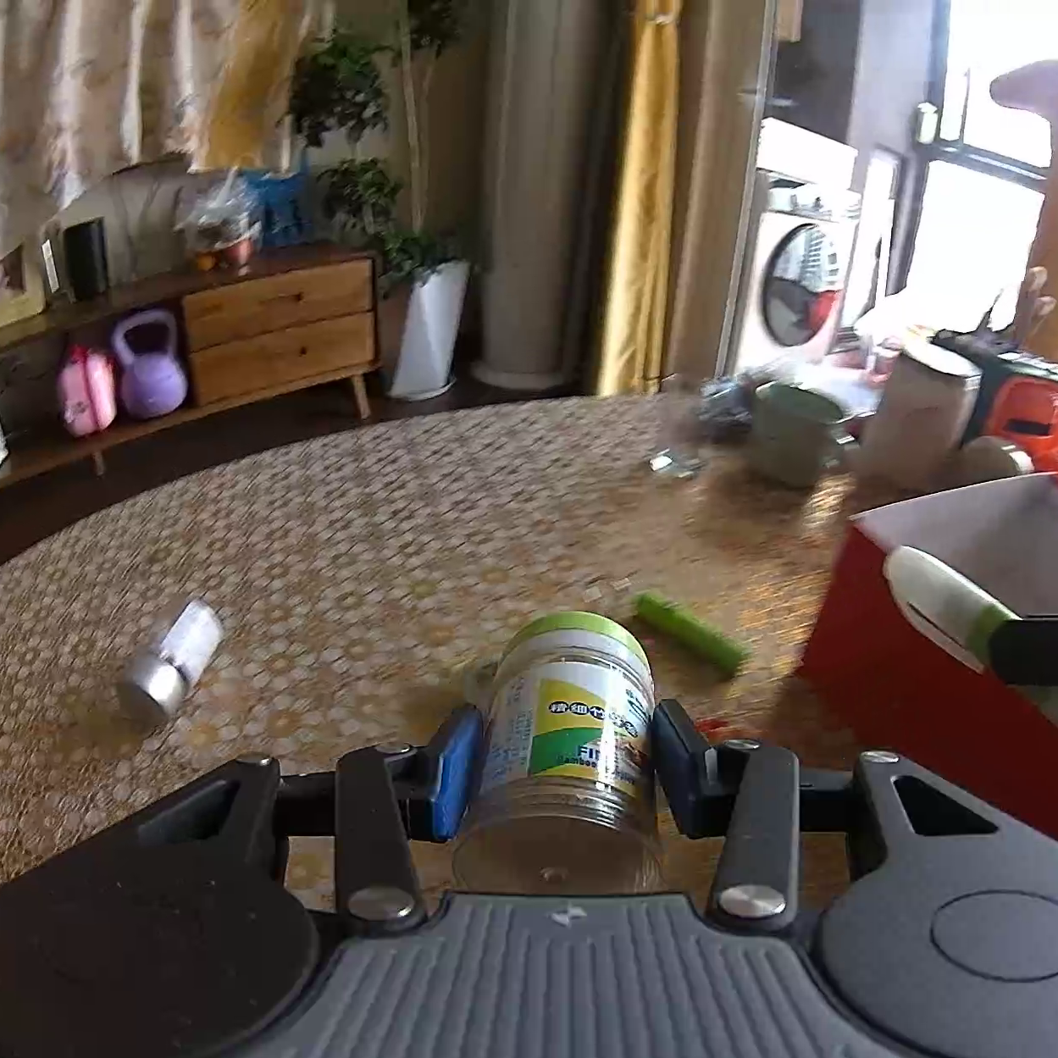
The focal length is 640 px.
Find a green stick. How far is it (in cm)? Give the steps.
Location: (688, 634)
Edge pixels: (636, 597), (741, 666)
Apparent span = sqrt((741 - 636)^2 + (666 - 597)^2) = 126 px
Physical span: about 7.8 cm
Distance from the camera = focal length * physical span / apparent span = 640 * 7.8 / 126 = 39.6 cm
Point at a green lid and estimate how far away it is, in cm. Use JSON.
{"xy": [579, 624], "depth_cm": 15.9}
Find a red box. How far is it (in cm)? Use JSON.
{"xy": [911, 679], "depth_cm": 28.4}
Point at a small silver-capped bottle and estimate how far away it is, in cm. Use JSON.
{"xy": [172, 661], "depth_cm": 28.8}
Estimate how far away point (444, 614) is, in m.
0.39
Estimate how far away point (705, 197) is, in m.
1.53
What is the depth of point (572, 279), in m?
1.69
